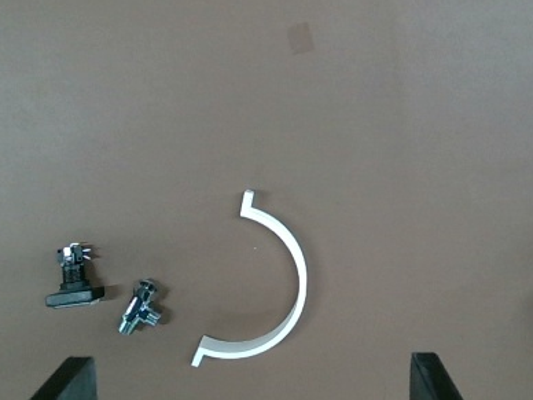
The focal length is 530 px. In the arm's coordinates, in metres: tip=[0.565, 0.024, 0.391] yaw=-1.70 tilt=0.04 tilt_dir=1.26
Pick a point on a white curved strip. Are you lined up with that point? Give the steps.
White curved strip: pixel (217, 348)
Spot straight below the gripper: (296, 194)
Offset right in the image ≈ -0.088 m
Offset up in the image ≈ -0.165 m
Image right, in the arm's axes = (cos(yaw), sin(yaw)) = (cos(-1.70), sin(-1.70)) = (-0.129, -0.992)
Image up, in the arm's axes = (-sin(yaw), cos(yaw)) = (0.992, -0.129)
Move = offset right · image right + offset up · image up = -0.088 · (-0.129, -0.992) + (-0.165) · (0.992, -0.129) = (-0.152, 0.109) m
Target = tip + move = (0.565, 0.024) + (-0.152, 0.109) = (0.413, 0.133) m
Length of the move = √((-0.152)² + 0.109²) = 0.187 m
Lined up (within 0.02 m)? 0.187 ≥ 0.02, so no
